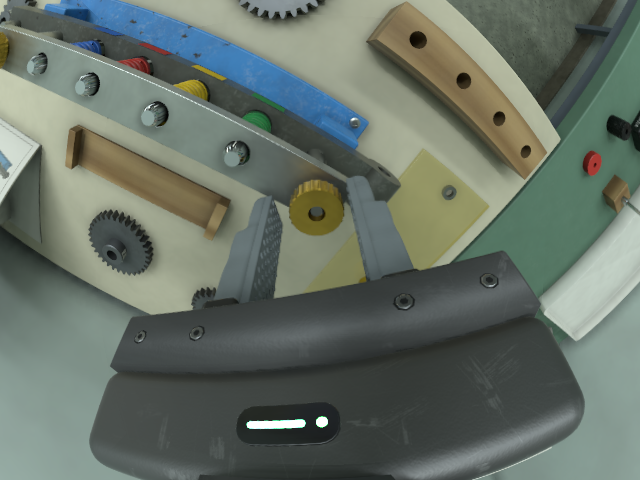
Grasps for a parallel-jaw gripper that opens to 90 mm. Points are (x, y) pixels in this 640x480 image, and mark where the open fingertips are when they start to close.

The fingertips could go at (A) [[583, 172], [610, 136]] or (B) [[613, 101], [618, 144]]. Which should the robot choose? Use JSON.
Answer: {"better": "B", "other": "finger_hits_object"}

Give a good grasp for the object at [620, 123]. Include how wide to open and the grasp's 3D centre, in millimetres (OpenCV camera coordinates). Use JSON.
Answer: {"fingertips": [[610, 140], [618, 109]], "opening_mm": 49, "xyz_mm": [404, -158, 219]}

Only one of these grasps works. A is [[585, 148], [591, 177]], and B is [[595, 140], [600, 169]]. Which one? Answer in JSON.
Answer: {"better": "A", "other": "slips"}

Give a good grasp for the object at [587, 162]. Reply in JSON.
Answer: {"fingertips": [[582, 178], [597, 144]]}

